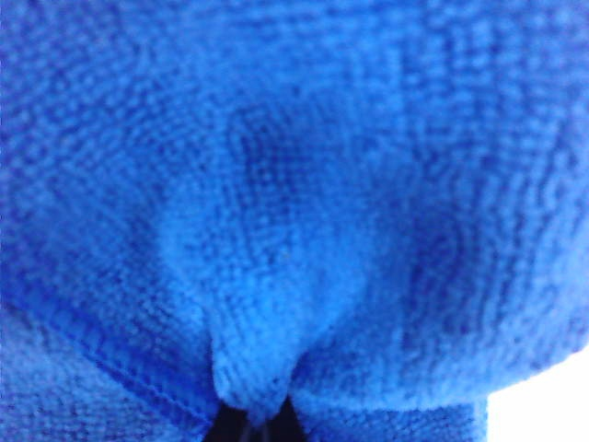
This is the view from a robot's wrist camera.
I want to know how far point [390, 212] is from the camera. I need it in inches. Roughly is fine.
Maybe 3 inches.

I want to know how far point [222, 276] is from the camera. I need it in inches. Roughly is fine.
Maybe 3 inches.

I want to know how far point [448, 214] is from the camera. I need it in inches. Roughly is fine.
Maybe 3 inches.

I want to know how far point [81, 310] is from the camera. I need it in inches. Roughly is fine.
Maybe 4 inches.

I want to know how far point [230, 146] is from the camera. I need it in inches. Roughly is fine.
Maybe 3 inches.

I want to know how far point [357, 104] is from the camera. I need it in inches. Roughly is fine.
Maybe 3 inches.

